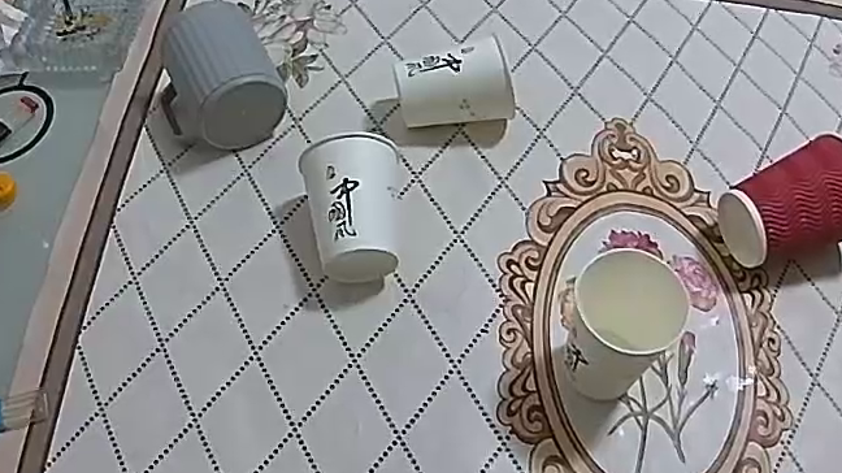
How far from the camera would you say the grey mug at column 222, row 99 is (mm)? I'd estimate 627 millimetres.
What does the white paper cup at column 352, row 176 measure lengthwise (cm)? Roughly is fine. It's 11 centimetres long.
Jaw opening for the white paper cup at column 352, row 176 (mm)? Just about 62 millimetres.
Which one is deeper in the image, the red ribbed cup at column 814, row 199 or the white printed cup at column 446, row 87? I'd go with the white printed cup.
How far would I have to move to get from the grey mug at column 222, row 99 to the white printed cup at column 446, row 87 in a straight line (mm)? Roughly 179 millimetres.
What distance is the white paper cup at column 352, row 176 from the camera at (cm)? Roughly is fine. It's 57 centimetres away.
